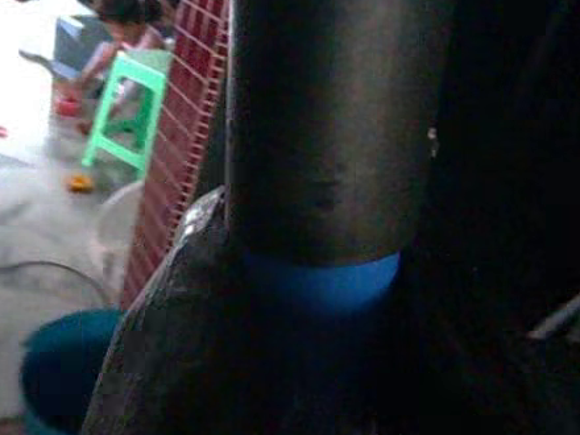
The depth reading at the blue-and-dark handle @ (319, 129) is 56 mm.
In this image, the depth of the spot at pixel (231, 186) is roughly 66 mm.
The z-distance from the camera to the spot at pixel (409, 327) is 67 mm.
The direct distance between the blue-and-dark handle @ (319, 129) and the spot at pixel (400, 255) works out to 22 mm.
